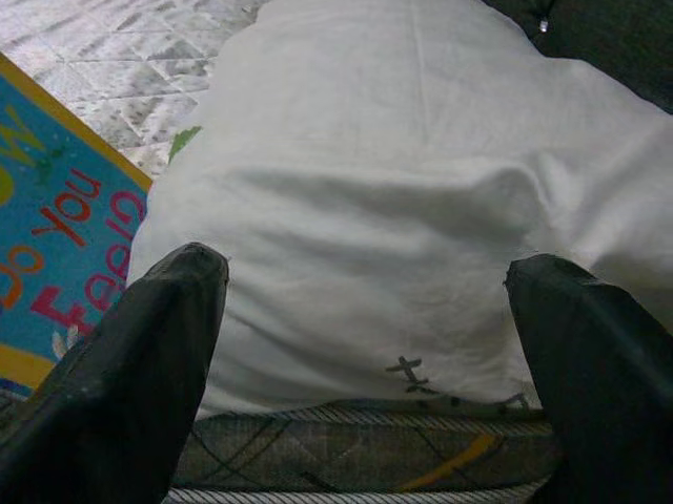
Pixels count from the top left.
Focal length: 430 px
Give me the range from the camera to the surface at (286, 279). Approximately 203 mm
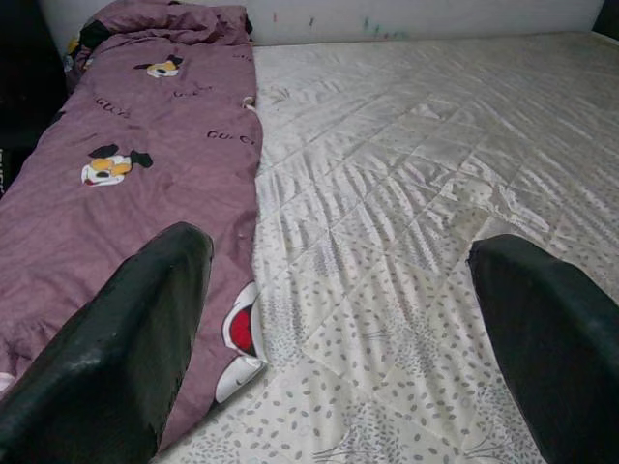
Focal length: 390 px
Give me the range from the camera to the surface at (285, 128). Approximately 863 mm
